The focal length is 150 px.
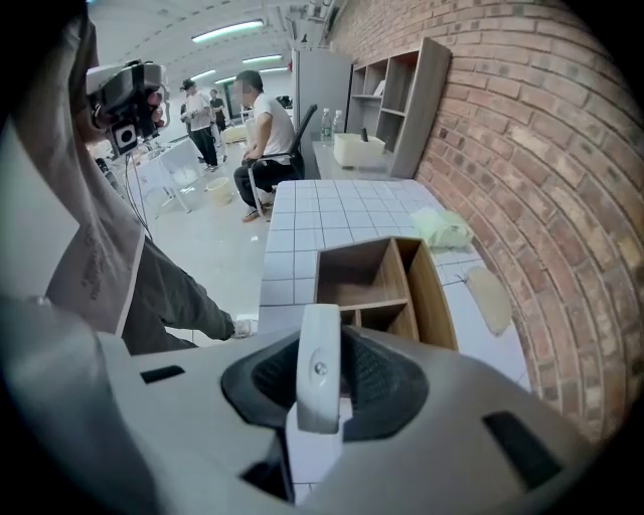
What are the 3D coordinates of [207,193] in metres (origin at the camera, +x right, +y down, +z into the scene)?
(-1.679, -0.849, 1.754)

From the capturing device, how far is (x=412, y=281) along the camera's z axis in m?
0.231

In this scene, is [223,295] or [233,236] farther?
[233,236]

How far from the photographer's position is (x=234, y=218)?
56.33 inches

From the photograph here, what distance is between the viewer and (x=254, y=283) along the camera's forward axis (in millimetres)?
1022

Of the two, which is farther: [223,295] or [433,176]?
[223,295]

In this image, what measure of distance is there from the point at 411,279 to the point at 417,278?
0.018 m

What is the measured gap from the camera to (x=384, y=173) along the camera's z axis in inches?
25.44

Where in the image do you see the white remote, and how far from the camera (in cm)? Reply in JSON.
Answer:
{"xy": [318, 387], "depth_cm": 6.1}

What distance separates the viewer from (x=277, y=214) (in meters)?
0.397

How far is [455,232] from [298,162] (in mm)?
1244

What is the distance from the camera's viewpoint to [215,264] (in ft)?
3.587

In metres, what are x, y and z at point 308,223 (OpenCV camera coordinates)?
(-0.046, -0.076, 0.381)

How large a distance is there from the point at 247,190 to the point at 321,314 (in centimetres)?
138.9

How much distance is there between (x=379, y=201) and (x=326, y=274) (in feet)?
1.100

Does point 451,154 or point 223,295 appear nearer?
point 451,154

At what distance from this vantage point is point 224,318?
1.994 ft

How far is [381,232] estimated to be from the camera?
37.8 centimetres

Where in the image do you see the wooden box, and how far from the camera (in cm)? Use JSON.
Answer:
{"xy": [378, 282], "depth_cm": 25.6}
